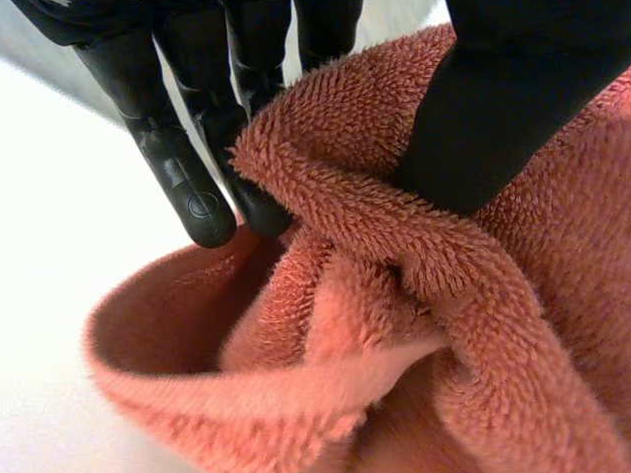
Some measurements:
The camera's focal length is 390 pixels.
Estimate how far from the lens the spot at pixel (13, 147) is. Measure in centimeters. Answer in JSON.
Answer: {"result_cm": 37.8}
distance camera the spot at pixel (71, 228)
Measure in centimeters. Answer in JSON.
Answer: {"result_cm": 38.4}
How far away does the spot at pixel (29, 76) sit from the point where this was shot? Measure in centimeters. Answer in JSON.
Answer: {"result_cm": 44.1}
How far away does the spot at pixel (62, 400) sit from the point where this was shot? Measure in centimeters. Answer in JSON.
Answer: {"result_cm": 43.8}
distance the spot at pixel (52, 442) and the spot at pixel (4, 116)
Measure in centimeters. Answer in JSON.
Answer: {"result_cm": 36.6}
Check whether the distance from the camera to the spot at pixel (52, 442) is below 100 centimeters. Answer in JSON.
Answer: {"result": true}
